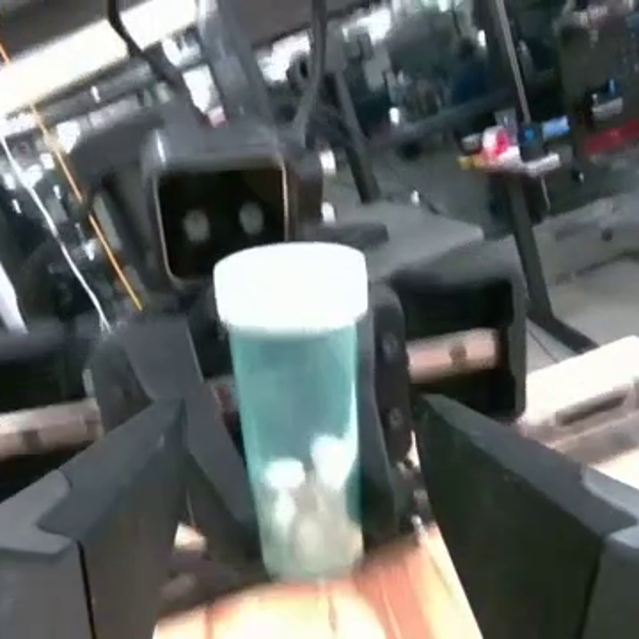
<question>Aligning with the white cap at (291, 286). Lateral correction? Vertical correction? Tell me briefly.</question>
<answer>The offset is 0.4 centimeters to the left and 2.7 centimeters up.</answer>
